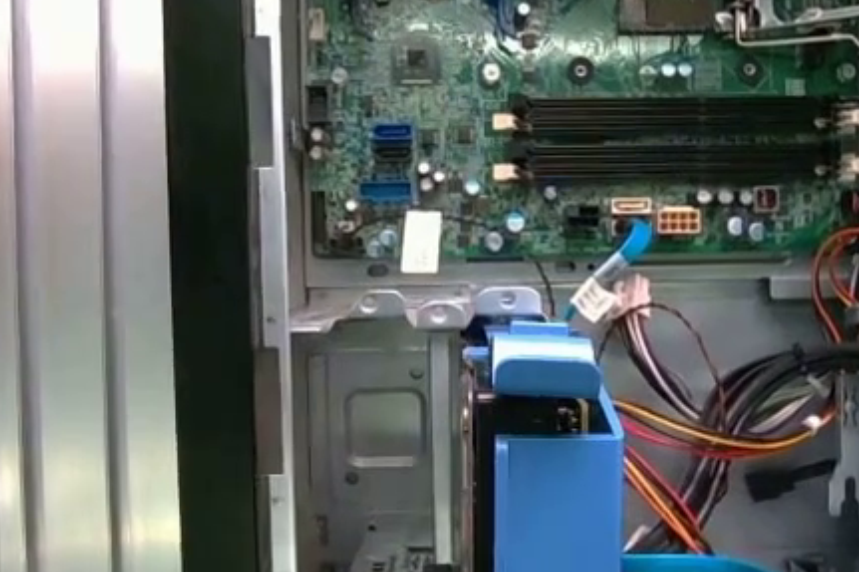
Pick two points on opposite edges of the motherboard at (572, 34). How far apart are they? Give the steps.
Physical size ≈ 22.8 cm
Edge pixels: (305, 34), (842, 34)
Apparent size = 842 − 305 = 537 px
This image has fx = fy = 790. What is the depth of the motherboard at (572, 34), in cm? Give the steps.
Depth = focal length × physical size / apparent size = 790 × 22.8 / 537 = 33.5 cm
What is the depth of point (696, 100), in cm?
34.0
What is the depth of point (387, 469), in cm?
36.1
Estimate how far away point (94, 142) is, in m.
0.359
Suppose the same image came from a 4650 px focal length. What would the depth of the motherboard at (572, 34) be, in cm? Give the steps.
Depth = focal length × physical size / apparent size = 4650 × 22.8 / 537 = 197.4 cm
